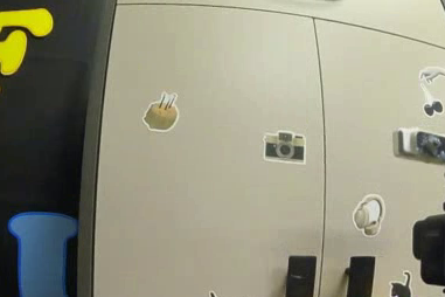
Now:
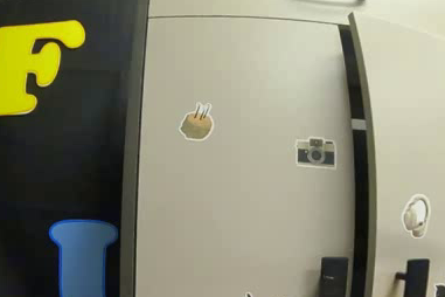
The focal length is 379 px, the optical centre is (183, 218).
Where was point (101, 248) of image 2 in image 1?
[60, 242]
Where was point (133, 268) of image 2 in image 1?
[92, 262]
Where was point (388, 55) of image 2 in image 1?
[360, 52]
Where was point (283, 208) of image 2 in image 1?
[249, 204]
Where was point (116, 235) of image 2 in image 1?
[75, 228]
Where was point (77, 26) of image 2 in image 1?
[46, 14]
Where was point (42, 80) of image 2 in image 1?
[6, 68]
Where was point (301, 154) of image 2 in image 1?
[270, 149]
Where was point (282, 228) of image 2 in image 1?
[247, 224]
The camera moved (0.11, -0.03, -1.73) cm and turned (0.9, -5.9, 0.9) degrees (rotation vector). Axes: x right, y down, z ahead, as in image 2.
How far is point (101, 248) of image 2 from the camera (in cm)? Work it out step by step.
Match in image 1: (60, 242)
Lens distortion: too large to triangulate
Depth ≈ 82.8 cm
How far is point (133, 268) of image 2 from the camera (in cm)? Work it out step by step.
Match in image 1: (92, 262)
Lens distortion: too large to triangulate
Depth ≈ 42.4 cm
